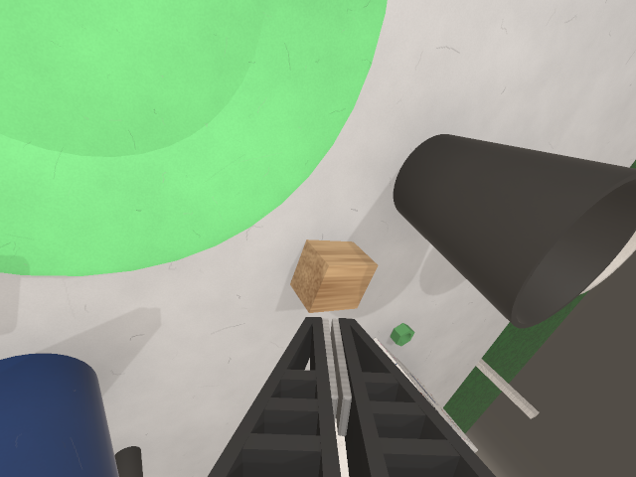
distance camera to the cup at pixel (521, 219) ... 14cm
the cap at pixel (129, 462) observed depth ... 22cm
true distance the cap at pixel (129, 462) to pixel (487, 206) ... 28cm
